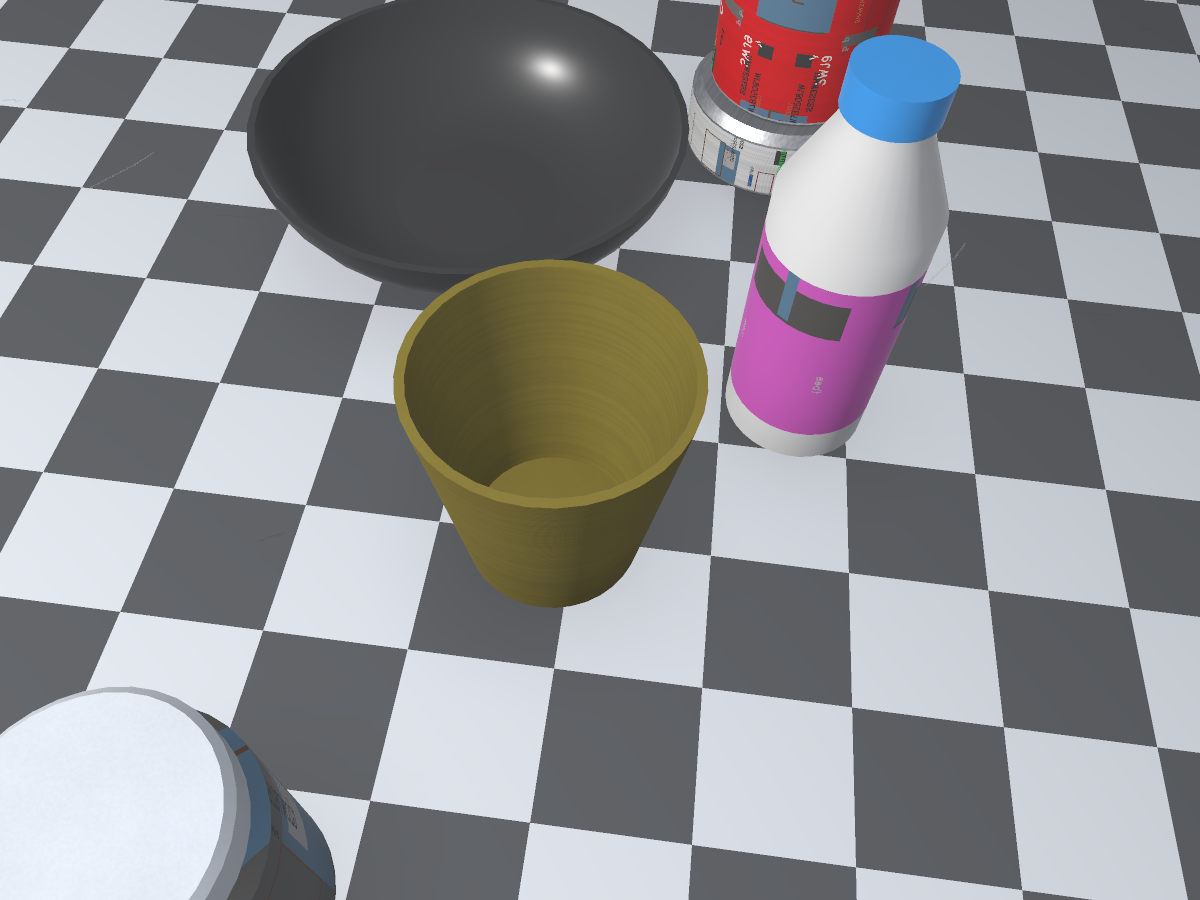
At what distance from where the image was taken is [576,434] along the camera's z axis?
35.2 centimetres

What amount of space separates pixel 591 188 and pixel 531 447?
0.488ft

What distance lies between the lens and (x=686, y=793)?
0.984 ft

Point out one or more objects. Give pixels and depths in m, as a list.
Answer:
- bowl (467, 138): 0.462 m
- bottle (844, 251): 0.284 m

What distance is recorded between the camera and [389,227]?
42.6 cm

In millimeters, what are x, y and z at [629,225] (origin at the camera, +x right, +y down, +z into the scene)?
(11, -86, 370)

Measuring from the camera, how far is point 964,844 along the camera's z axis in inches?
11.59

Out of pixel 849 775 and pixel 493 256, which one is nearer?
pixel 849 775

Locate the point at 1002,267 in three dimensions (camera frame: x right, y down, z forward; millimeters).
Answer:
(180, -82, 432)

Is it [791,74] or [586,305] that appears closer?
[586,305]

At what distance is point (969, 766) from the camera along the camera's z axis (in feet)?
1.01

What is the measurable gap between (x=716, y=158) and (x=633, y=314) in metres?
0.18

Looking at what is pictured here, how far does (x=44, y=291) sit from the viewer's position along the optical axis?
405 millimetres

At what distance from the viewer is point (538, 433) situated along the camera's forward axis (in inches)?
13.86

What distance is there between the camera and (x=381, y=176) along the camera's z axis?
44.4 centimetres

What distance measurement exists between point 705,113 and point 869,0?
8.6 centimetres

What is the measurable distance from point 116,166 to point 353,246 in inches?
5.39
